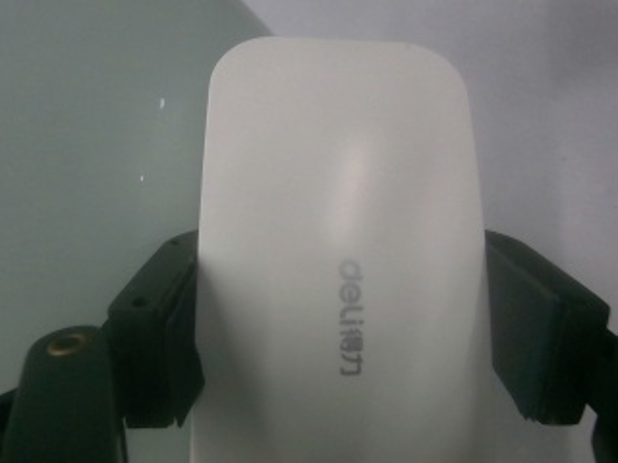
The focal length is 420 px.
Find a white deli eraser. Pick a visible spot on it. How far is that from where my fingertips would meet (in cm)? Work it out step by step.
Where the fingertips would meet: pixel (333, 259), depth ~ 11.4 cm
White deli eraser: pixel (340, 332), depth ~ 7.5 cm
Ahead = object depth - fingertip depth = 7.5 - 11.4 = -3.9 cm
Right of the fingertips ~ -0.2 cm
Down from the fingertips ~ 1.1 cm
Straight-line distance = sqrt(ahead**2 + right**2 + down**2) = sqrt((-3.9)**2 + (-0.2)**2 + 1.1**2) = 4.1 cm
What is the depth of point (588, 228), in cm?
17.7
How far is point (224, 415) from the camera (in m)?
0.074
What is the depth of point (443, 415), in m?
0.075
